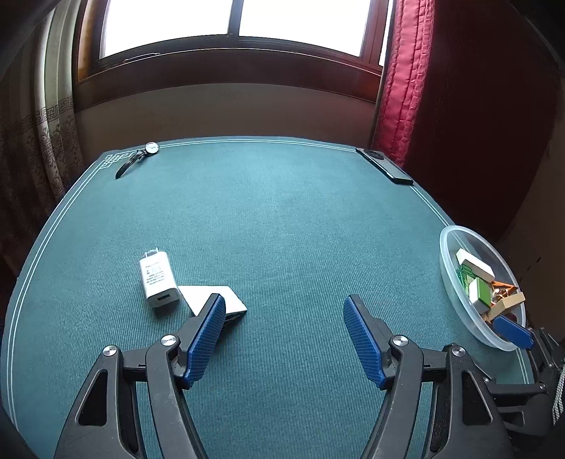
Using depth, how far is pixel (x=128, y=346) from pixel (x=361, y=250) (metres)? 0.26 m
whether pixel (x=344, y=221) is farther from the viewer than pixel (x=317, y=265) yes
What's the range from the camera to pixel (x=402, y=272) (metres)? 0.23 m
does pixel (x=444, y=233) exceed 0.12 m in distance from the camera yes
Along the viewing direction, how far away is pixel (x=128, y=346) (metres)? 0.13 m
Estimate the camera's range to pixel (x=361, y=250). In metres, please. 0.25 m
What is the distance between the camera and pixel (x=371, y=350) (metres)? 0.07 m
